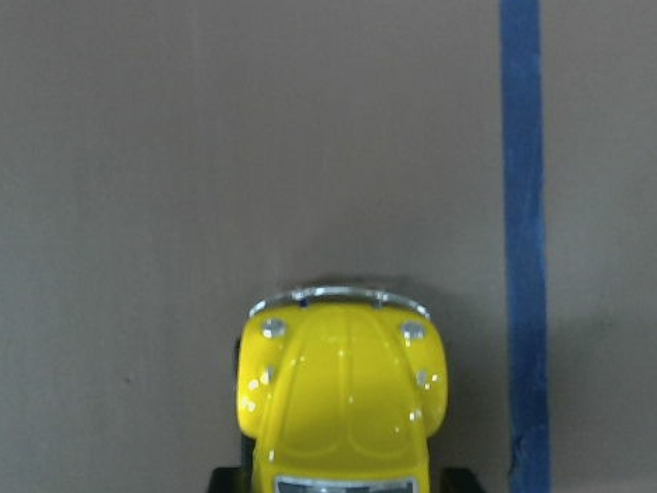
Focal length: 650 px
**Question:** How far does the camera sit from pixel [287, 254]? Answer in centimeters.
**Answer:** 16.7

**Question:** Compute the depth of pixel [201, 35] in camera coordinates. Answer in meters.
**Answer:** 0.163

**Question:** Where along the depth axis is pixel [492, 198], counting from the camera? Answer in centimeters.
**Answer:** 17.1

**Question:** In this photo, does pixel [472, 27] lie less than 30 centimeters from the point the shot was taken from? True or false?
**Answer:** True

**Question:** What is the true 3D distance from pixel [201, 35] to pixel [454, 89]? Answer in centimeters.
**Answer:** 6.5

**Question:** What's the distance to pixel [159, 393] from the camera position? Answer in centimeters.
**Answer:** 16.6

